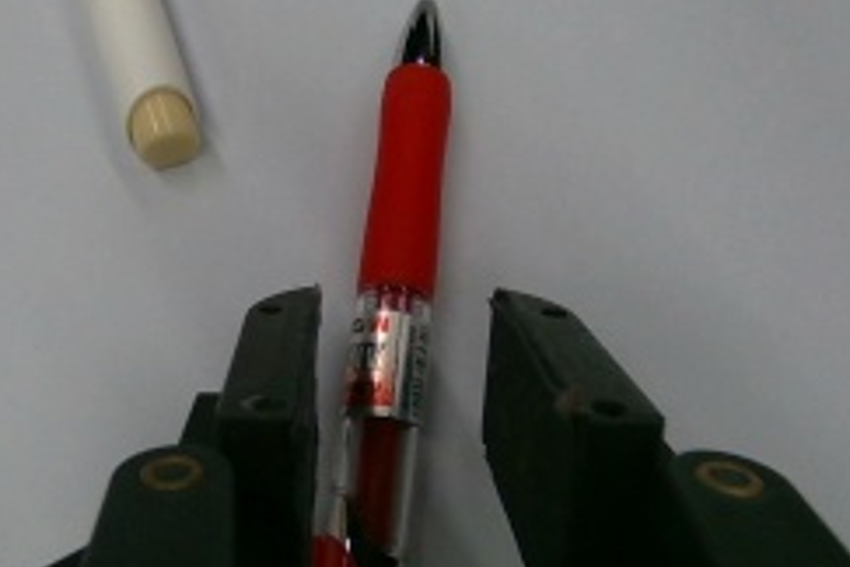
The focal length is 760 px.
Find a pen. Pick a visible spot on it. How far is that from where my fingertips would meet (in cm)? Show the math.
Where the fingertips would meet: pixel (387, 338), depth ≈ 11.2 cm
Pen: pixel (152, 92), depth ≈ 12.1 cm
Forward = object depth - fingertip depth = 12.1 - 11.2 = 0.9 cm
Right of the fingertips ≈ -3.7 cm
Down from the fingertips ≈ -3.9 cm
Total distance = √(forward² + right² + down²) = √(0.9² + (-3.7)² + (-3.9)²) = 5.5 cm
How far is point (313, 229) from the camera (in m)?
0.124
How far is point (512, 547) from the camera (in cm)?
10.9
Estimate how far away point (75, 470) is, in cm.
11.1
